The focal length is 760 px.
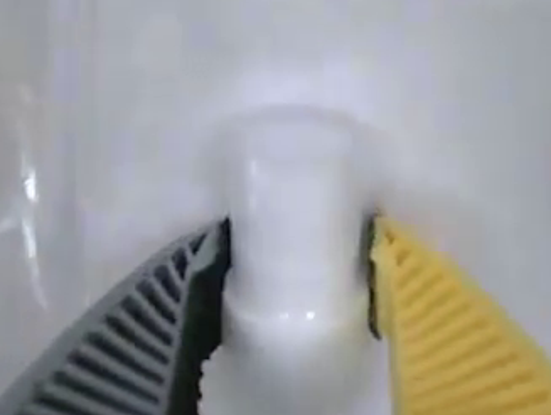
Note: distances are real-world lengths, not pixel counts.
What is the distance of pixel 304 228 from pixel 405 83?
27 mm

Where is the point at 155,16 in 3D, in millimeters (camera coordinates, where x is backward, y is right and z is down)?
(-106, -17, -27)

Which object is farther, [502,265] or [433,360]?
[502,265]

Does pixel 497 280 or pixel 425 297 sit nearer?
pixel 425 297

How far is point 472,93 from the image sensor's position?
0.371 feet

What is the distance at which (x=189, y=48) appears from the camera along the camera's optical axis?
0.361ft

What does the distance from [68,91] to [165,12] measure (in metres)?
0.018

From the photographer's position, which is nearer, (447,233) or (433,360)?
(433,360)

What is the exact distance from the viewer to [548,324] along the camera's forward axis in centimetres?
13.5

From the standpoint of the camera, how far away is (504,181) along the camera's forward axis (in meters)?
0.120

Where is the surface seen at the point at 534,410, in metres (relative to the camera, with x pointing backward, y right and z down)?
(-0.090, 0.030, 0.024)

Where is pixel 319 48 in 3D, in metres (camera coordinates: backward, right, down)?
(-0.111, 0.006, -0.024)

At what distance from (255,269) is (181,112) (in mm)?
27

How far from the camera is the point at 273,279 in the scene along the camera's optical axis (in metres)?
0.118

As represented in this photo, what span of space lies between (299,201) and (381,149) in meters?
0.016

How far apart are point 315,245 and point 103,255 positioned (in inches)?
1.45

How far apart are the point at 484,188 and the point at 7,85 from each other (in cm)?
7.4

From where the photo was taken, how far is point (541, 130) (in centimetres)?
11.4

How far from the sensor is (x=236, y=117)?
0.386 ft

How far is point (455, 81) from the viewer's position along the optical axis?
0.368 ft

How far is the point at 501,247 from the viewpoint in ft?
0.416
